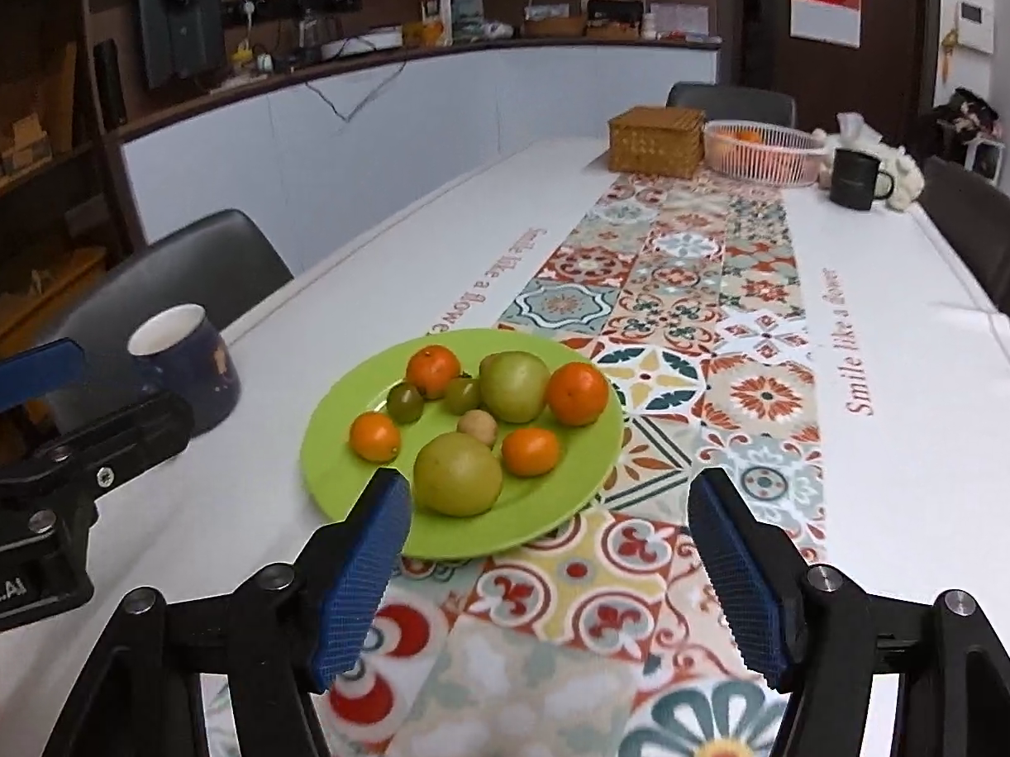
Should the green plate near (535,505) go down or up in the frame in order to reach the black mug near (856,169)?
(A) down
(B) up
B
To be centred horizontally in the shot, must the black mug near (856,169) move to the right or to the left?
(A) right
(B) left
B
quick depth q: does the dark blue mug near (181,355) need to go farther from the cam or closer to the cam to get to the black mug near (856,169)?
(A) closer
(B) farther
B
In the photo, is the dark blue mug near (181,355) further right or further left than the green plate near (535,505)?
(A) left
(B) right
A
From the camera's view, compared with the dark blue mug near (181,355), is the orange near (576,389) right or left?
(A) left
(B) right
B
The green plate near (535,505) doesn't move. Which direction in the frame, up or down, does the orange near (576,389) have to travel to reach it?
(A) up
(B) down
B
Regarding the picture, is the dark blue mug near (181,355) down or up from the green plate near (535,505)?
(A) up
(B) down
A
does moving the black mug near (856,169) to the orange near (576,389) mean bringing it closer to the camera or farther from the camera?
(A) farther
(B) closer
B
